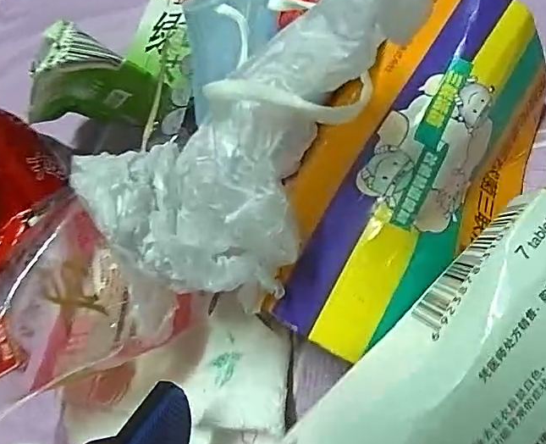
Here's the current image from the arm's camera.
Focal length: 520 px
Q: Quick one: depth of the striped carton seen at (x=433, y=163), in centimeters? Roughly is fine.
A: 11 cm
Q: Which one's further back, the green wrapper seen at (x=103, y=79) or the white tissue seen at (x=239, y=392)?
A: the green wrapper
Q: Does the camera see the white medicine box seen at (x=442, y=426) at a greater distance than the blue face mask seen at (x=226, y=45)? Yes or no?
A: no
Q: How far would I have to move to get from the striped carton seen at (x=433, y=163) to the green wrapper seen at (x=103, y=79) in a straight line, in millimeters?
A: 123 mm
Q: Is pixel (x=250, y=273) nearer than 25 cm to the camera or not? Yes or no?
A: yes
